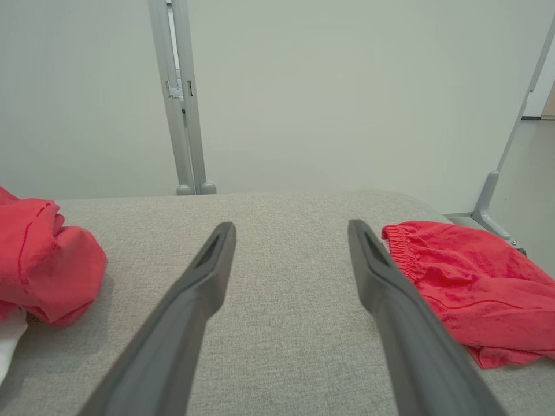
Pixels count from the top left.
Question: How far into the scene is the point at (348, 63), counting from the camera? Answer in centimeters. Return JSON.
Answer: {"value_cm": 62.4}

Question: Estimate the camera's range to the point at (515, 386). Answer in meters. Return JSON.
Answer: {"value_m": 0.204}

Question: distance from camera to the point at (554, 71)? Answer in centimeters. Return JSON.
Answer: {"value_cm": 293.4}

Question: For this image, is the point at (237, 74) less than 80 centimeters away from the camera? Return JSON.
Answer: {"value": true}

